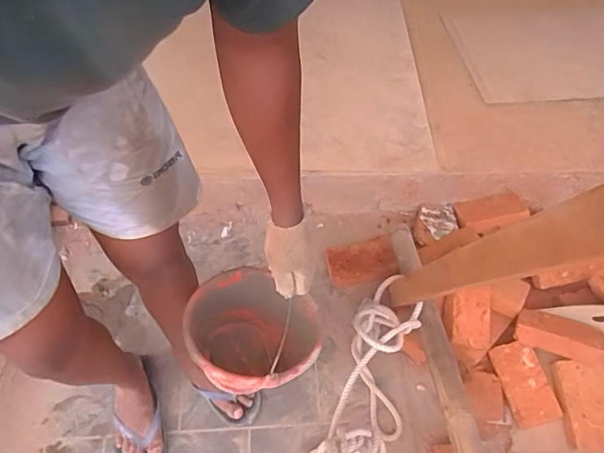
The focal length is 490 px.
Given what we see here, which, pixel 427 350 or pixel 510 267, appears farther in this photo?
pixel 427 350

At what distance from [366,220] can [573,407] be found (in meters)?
0.713

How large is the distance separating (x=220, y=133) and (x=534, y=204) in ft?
3.207

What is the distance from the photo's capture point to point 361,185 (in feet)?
4.985

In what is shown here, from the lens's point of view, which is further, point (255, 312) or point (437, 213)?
point (437, 213)

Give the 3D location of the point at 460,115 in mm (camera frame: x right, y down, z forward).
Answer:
(534, -375, 1648)

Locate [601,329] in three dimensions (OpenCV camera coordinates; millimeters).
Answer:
(743, 255, 1202)

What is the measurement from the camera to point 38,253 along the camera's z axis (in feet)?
2.095

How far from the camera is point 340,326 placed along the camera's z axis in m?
1.297

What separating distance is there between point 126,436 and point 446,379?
0.715m

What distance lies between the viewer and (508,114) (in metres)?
1.664

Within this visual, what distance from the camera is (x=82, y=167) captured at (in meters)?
0.620

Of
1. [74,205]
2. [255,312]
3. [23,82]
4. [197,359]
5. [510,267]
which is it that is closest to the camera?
[23,82]

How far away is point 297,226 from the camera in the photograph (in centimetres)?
68.7

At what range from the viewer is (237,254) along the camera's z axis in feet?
4.663

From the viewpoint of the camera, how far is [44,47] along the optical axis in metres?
0.322

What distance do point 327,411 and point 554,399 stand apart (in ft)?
1.717

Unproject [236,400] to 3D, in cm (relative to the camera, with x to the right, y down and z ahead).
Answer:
(-15.3, 40.8, 114.6)

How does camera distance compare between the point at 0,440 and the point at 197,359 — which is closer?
the point at 197,359

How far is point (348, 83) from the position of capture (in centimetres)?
167.2

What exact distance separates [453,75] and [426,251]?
75.2cm

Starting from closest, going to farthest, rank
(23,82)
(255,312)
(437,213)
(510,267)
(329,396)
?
(23,82) < (510,267) < (255,312) < (329,396) < (437,213)

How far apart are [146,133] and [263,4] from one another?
1.006 feet
